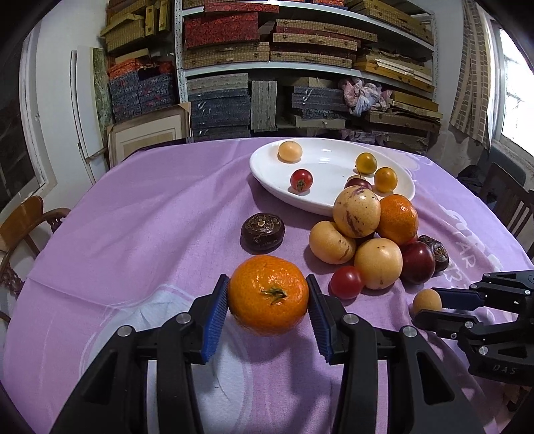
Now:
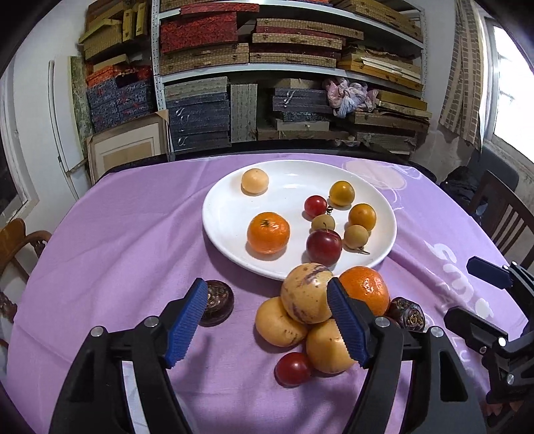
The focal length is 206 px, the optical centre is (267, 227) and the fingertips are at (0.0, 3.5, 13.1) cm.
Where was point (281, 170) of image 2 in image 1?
[311, 145]
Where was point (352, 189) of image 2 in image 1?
[375, 159]
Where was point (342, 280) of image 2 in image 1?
[382, 202]
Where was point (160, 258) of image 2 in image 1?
[205, 206]
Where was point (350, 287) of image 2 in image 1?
[389, 205]
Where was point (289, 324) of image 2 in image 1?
[342, 237]
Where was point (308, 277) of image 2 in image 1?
[357, 190]
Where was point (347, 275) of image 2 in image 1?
[385, 198]
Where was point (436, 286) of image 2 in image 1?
[453, 234]
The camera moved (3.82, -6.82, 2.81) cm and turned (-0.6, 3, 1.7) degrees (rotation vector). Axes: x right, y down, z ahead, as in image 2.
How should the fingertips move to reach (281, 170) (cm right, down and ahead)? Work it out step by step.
In image 1: (311, 145)
Lens distortion: too large to triangulate
Estimated depth ≈ 35.6 cm
Right of the camera ≈ 2.4 cm
Down from the camera ≈ -10.2 cm
Offset = (right, down, depth) - fingertips = (2.4, -10.2, 35.6) - (0.0, 3.5, 13.1) = (2.4, -13.7, 22.5) cm
If I closed now, would that point be between the fingertips? no
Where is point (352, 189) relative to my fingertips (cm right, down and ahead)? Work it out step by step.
In image 1: (375, 159)
Lens distortion: too large to triangulate
Estimated depth ≈ 28.1 cm
Right of the camera ≈ 12.5 cm
Down from the camera ≈ -5.6 cm
Offset = (right, down, depth) - fingertips = (12.5, -5.6, 28.1) - (0.0, 3.5, 13.1) = (12.5, -9.1, 15.0) cm
If I closed now, would that point be between the fingertips? no
